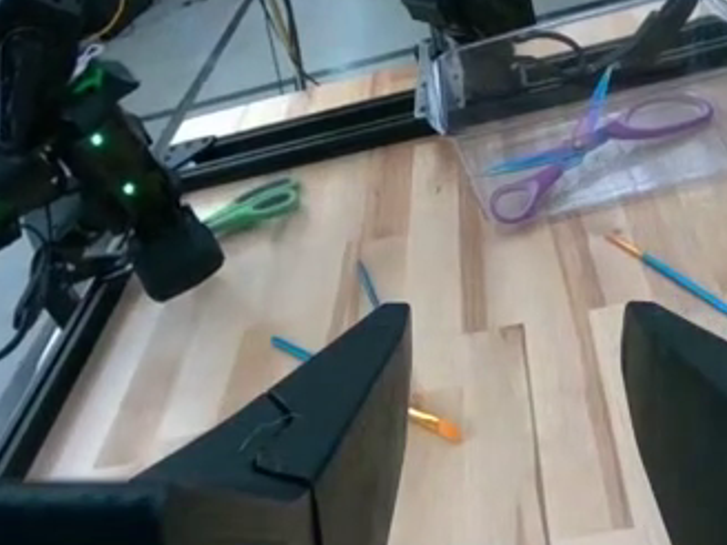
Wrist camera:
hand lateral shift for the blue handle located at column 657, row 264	right: 0.131 meters
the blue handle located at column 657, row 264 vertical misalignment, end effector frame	down: 0.156 meters
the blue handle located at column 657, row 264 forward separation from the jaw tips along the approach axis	0.361 meters
